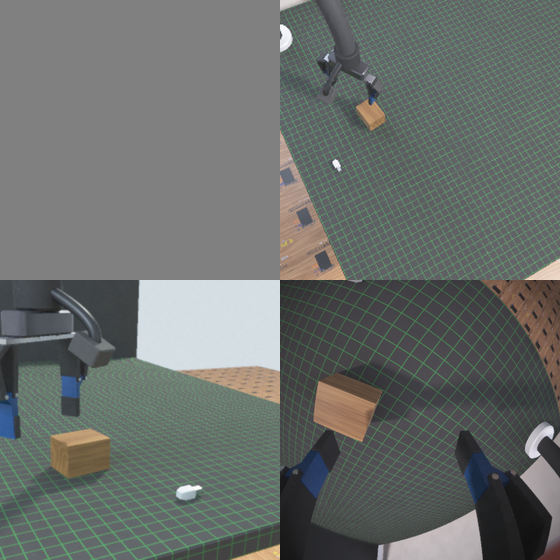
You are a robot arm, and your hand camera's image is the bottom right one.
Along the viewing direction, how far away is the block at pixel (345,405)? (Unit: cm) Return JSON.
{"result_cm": 12.1}
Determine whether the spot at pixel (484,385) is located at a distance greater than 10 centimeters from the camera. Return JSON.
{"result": true}
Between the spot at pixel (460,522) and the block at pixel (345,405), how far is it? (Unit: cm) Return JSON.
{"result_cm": 57.2}
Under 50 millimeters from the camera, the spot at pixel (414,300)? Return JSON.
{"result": false}
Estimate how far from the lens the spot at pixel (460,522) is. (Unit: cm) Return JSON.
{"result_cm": 42.5}
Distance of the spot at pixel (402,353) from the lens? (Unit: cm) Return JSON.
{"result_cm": 14.5}
